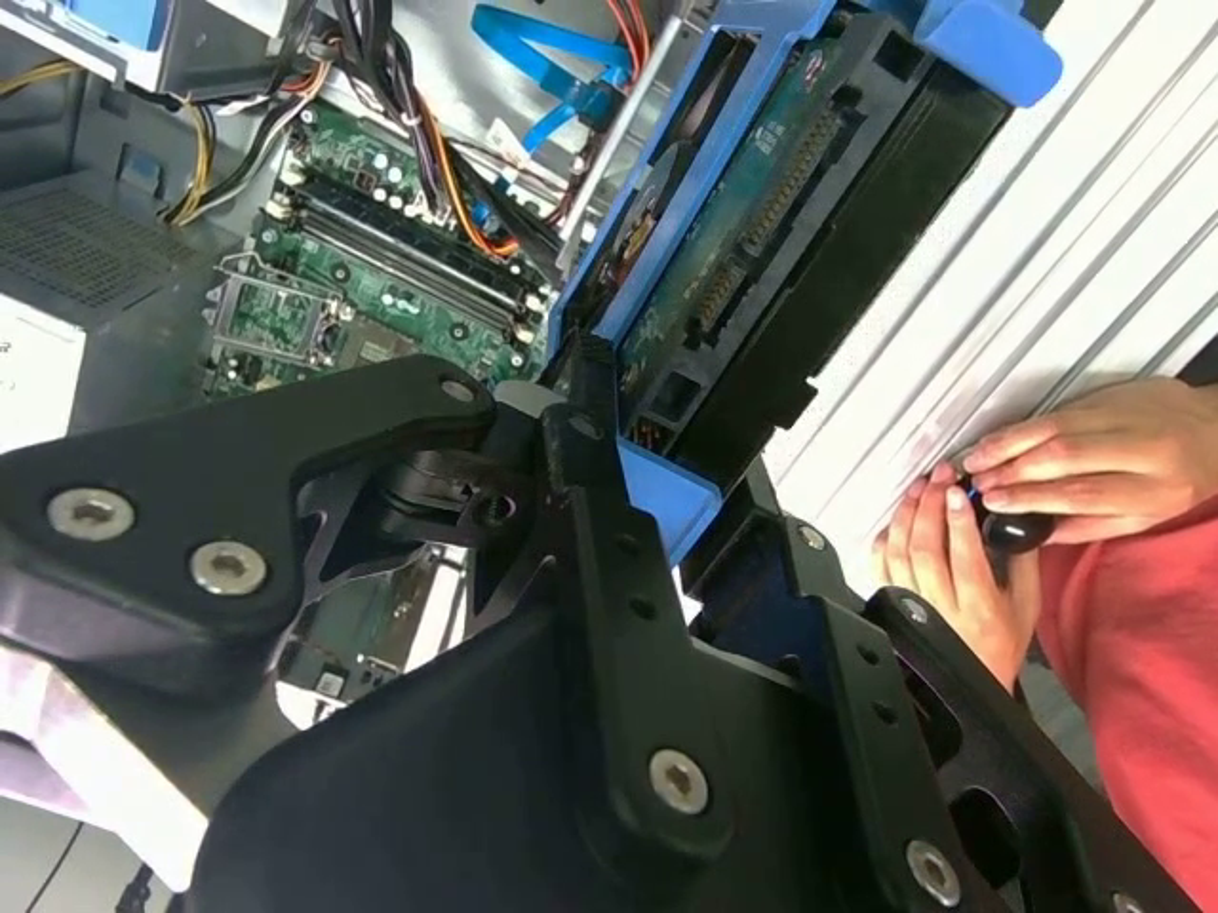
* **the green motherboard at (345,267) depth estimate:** 43.7 centimeters.
